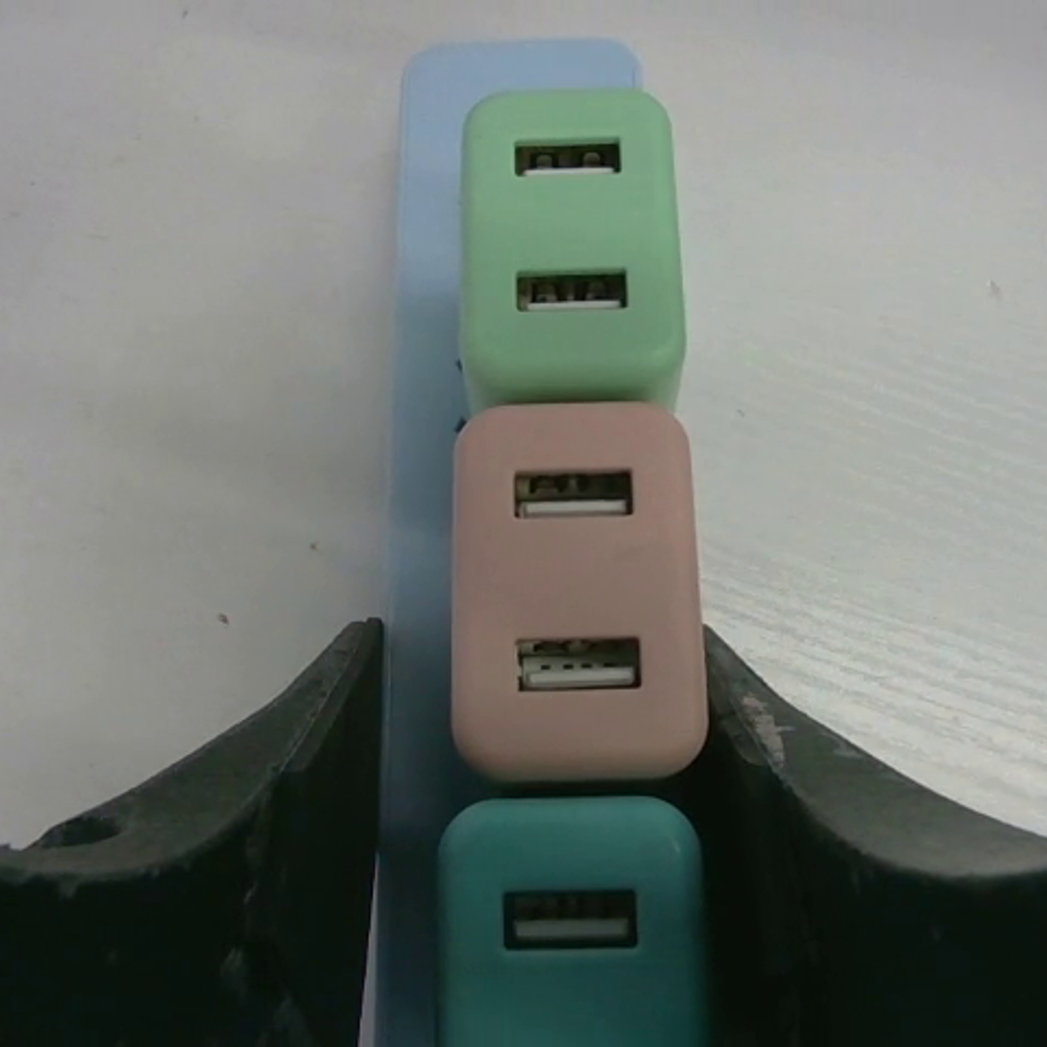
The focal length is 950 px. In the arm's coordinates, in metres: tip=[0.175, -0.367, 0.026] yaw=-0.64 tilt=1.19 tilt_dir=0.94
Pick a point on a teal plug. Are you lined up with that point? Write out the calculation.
Teal plug: at (570, 873)
Where the gripper would land if it went straight down: (536, 644)
Error right in the picture ≈ 0.005 m
Error up in the picture ≈ -0.032 m
Picture right, in the arm's axes = (cos(yaw), sin(yaw)) = (cos(-0.64), sin(-0.64)) = (0.802, -0.597)
Picture up, in the arm's axes = (-sin(yaw), cos(yaw)) = (0.597, 0.802)
Move = error right · picture right + error up · picture up = 0.005 · (0.802, -0.597) + (-0.032) · (0.597, 0.802) = (-0.015, -0.029) m
Goal = tip + move = (0.175, -0.367) + (-0.015, -0.029) = (0.160, -0.396) m
Length of the move = √((-0.015)² + (-0.029)²) = 0.033 m
Lined up (within 0.02 m)? 0.033 ≥ 0.02, so no
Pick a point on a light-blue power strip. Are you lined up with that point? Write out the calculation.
Light-blue power strip: at (461, 75)
Where the gripper would land if it went straight down: (536, 644)
Error right in the picture ≈ -0.015 m
Error up in the picture ≈ 0.119 m
Picture right, in the arm's axes = (cos(yaw), sin(yaw)) = (cos(-0.64), sin(-0.64)) = (0.802, -0.597)
Picture up, in the arm's axes = (-sin(yaw), cos(yaw)) = (0.597, 0.802)
Move = error right · picture right + error up · picture up = -0.015 · (0.802, -0.597) + 0.119 · (0.597, 0.802) = (0.059, 0.104) m
Goal = tip + move = (0.175, -0.367) + (0.059, 0.104) = (0.234, -0.263) m
Length of the move = √(0.059² + 0.104²) = 0.120 m
Lined up (within 0.02 m)? 0.120 ≥ 0.02, so no
